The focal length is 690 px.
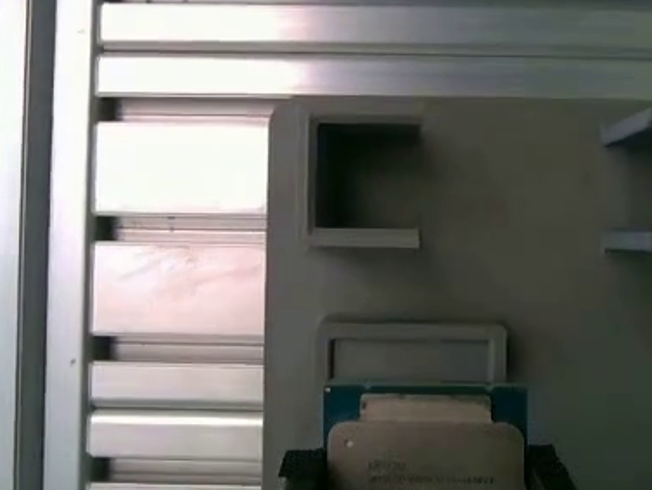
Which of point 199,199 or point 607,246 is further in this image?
point 199,199

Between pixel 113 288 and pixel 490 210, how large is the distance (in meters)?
0.127

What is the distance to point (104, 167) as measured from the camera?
0.769 feet

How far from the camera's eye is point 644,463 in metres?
0.215

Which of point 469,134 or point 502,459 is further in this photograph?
point 469,134

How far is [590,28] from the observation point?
220 mm

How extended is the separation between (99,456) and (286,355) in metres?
0.073

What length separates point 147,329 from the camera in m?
0.235

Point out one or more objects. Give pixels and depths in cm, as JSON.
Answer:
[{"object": "grey plate", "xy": [594, 357], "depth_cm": 21.6}, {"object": "shallow rectangular pocket", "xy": [412, 354], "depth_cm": 20.9}]

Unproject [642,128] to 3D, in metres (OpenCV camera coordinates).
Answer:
(0.087, -0.032, 0.181)

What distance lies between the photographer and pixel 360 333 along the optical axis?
21.0cm

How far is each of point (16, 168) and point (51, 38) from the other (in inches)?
1.78

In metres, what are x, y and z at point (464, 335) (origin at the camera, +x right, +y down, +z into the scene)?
(0.042, 0.027, 0.207)

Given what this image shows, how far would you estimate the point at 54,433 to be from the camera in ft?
0.781

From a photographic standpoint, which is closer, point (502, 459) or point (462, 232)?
point (502, 459)

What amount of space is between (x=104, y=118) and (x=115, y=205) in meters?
0.030

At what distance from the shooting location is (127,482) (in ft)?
0.781

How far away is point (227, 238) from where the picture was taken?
23.3 centimetres
